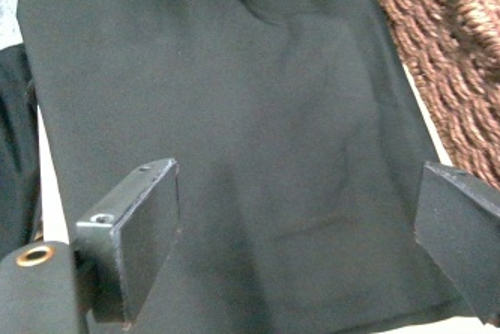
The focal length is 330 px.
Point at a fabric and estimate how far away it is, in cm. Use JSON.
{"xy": [230, 72], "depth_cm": 17.9}
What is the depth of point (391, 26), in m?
0.235
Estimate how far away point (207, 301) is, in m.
0.152
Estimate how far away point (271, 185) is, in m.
0.165
